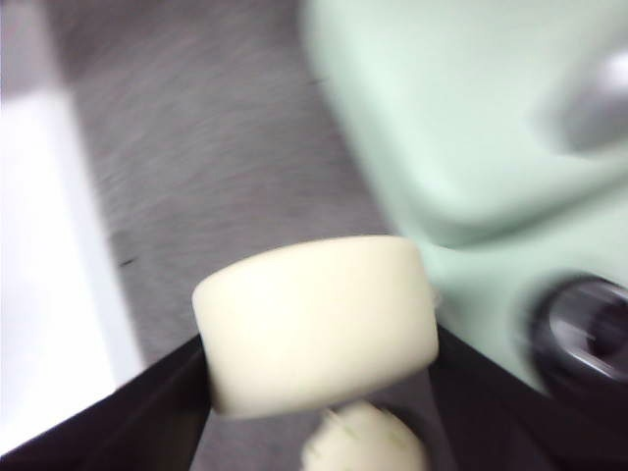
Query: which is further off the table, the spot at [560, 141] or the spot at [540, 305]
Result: the spot at [560, 141]
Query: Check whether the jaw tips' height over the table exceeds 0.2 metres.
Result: no
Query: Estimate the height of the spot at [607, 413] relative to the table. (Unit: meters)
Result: 0.054 metres
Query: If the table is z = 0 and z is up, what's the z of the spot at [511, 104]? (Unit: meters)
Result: 0.091 metres
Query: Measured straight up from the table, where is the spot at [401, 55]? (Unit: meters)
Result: 0.089 metres
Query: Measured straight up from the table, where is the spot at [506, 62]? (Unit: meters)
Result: 0.091 metres
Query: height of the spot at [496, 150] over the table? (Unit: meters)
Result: 0.089 metres
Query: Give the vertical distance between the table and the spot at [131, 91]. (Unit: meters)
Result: 0.000 metres
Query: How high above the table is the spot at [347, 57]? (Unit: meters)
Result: 0.084 metres
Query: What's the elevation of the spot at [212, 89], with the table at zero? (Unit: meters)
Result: 0.000 metres
